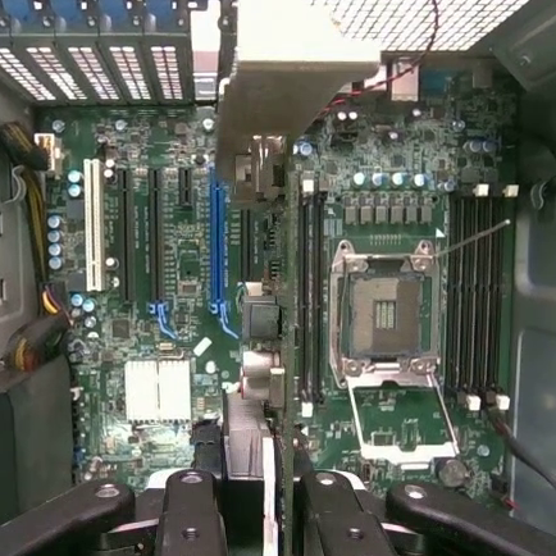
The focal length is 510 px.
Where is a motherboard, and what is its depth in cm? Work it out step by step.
Position in the image: (392, 247)
Edges: (65, 293), (510, 286)
Apparent size = √((510 − 65)² + (293 − 286)²) = 445 px
Physical size ≈ 30.8 cm
Depth = focal length × physical size ÷ apparent size = 510 × 30.8 ÷ 445 = 35.3 cm
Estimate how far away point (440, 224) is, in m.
0.35
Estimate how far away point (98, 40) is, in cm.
23.5
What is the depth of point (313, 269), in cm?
34.5
